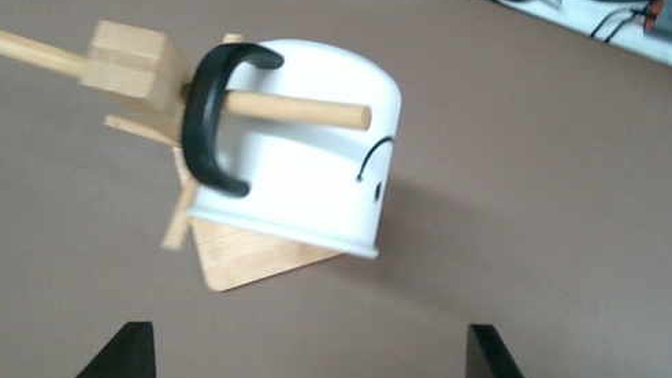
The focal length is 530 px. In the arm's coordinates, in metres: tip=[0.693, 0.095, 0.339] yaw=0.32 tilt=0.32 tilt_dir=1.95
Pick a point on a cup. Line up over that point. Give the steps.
Cup: at (304, 160)
Spot straight below the gripper: (343, 302)
Gap right in the picture ≈ -0.006 m
Gap up in the picture ≈ 0.071 m
Picture right, in the arm's axes = (cos(yaw), sin(yaw)) = (cos(0.32), sin(0.32)) = (0.949, 0.315)
Picture up, in the arm's axes = (-sin(yaw), cos(yaw)) = (-0.315, 0.949)
Move = gap right * picture right + gap up * picture up = -0.006 * (0.949, 0.315) + 0.071 * (-0.315, 0.949) = (-0.028, 0.065) m
New position = tip + move = (0.693, 0.095) + (-0.028, 0.065) = (0.665, 0.160) m
Distance to move = sqrt((-0.028)^2 + 0.065^2) = 0.071 m
Lined up before moving (within 0.02 m)? 0.071 >= 0.02, so no
